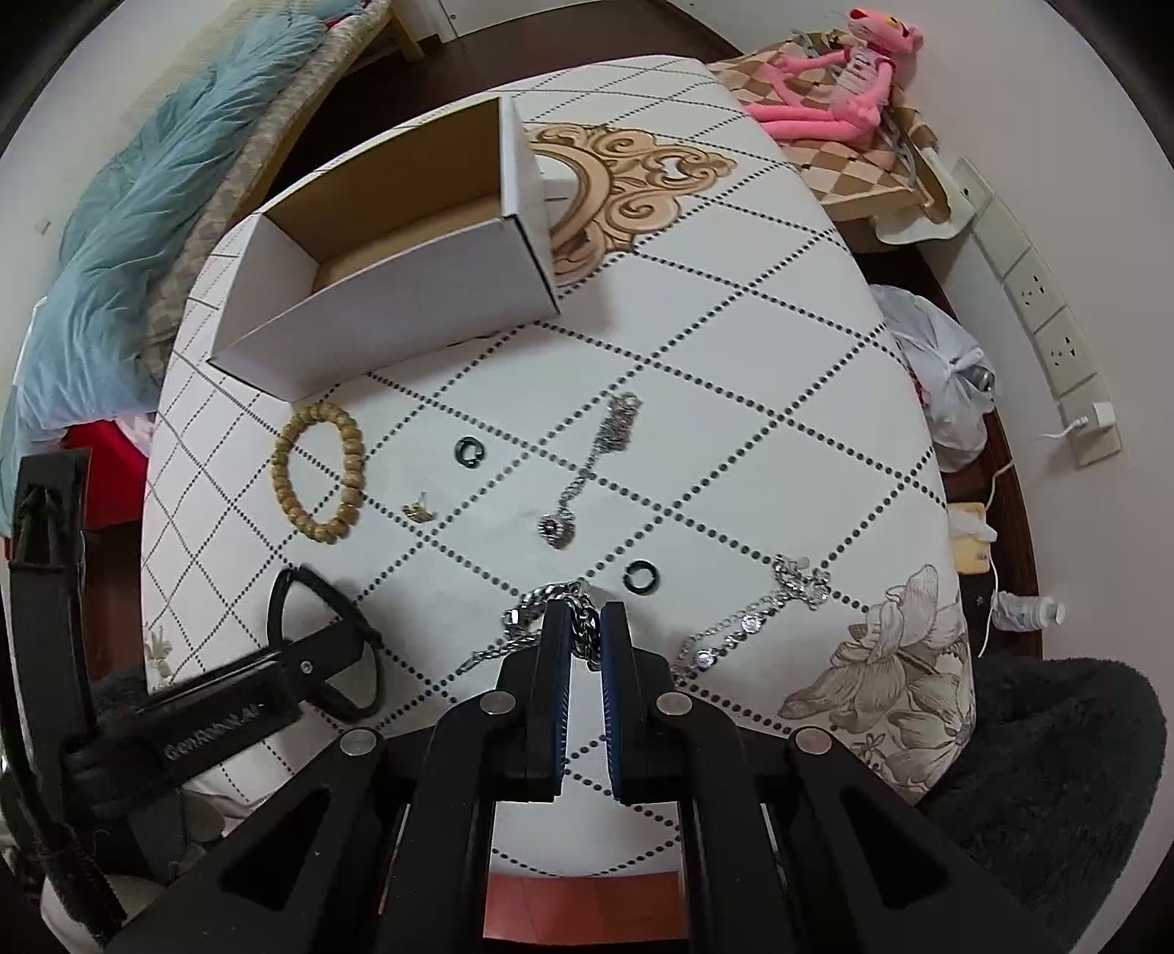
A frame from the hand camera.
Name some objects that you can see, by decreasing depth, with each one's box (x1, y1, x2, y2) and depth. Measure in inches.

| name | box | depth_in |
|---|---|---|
| white plastic bag | [870, 285, 994, 473] | 15.7 |
| white cardboard box | [208, 97, 558, 401] | 9.2 |
| wooden bead bracelet | [270, 401, 365, 545] | 8.0 |
| silver pendant necklace | [537, 392, 642, 549] | 7.2 |
| silver pendant necklace | [671, 556, 831, 680] | 6.3 |

